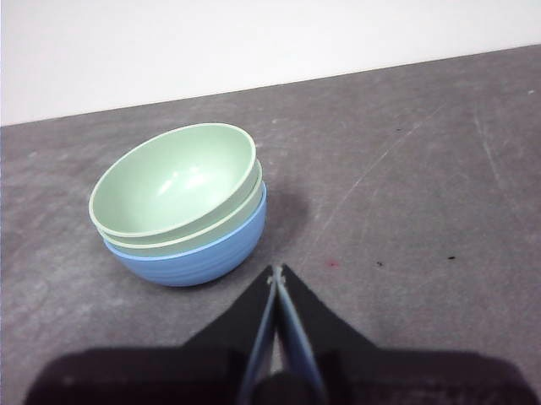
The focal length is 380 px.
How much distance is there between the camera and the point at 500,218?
316 millimetres

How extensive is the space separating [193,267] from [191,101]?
0.552 meters

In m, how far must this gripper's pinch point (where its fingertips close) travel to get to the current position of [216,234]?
0.140

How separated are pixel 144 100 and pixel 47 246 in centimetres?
46.4

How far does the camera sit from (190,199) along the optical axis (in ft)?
1.241

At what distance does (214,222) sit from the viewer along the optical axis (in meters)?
0.264

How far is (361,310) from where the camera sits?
0.867 ft

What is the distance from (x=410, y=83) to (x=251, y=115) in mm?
264

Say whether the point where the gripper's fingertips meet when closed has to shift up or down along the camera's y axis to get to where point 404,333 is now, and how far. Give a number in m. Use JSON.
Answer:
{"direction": "down", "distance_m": 0.059}

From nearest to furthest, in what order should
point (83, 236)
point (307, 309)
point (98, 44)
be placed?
point (307, 309), point (83, 236), point (98, 44)

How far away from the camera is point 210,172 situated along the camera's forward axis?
0.370 metres

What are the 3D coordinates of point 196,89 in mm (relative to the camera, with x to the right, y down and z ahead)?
(-162, -226, 766)

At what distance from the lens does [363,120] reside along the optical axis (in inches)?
21.08

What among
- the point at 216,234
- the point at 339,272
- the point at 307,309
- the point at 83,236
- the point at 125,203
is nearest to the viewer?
the point at 307,309

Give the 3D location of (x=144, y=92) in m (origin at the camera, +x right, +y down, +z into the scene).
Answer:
(-0.268, -0.221, 0.776)

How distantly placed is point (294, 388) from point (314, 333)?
14mm

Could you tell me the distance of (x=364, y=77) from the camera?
0.690 m

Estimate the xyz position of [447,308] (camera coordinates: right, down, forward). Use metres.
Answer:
(0.113, 0.071, 0.254)

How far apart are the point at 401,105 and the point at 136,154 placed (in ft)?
1.259

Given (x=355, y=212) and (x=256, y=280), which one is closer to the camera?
(x=256, y=280)

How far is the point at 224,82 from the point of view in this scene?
0.755 metres

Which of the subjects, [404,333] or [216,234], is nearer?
[404,333]

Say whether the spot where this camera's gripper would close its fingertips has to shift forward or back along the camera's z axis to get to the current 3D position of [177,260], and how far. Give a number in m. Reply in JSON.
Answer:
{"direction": "forward", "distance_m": 0.130}

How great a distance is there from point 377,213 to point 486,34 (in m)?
0.518

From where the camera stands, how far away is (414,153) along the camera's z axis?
0.430m

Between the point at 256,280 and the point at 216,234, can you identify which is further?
the point at 216,234

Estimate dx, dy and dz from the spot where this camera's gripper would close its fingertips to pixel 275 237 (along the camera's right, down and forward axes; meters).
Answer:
(-0.001, 0.008, 0.216)
